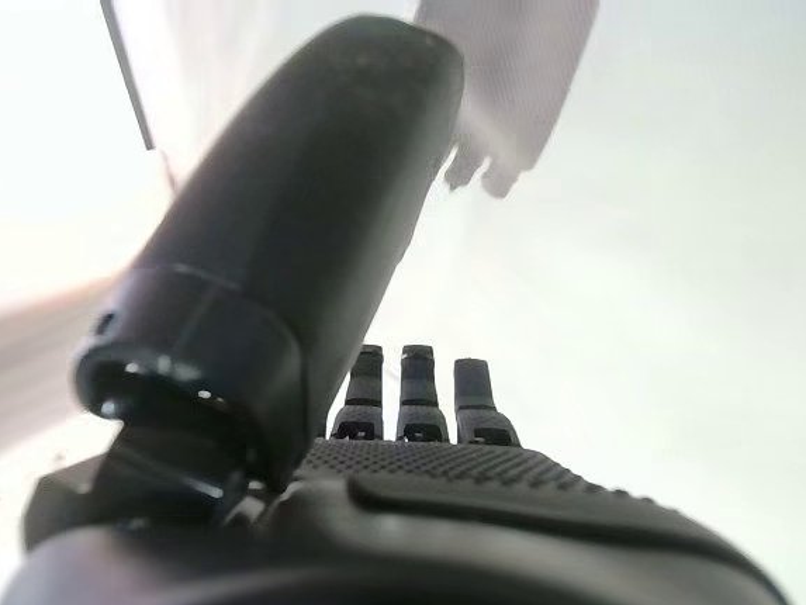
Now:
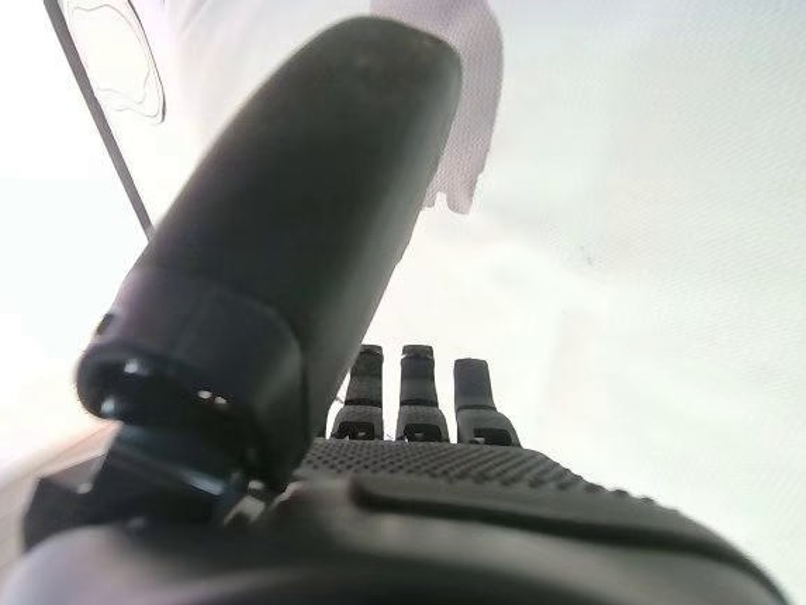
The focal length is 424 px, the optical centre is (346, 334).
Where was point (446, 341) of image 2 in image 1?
hidden
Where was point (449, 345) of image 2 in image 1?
hidden
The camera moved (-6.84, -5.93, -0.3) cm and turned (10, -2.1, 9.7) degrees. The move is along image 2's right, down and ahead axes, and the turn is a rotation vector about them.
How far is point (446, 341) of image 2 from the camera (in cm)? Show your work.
In image 1: hidden, so can't triangulate
Depth by eye ≈ 41.6 cm
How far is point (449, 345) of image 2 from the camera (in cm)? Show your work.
In image 1: hidden, so can't triangulate
Depth by eye ≈ 41.5 cm
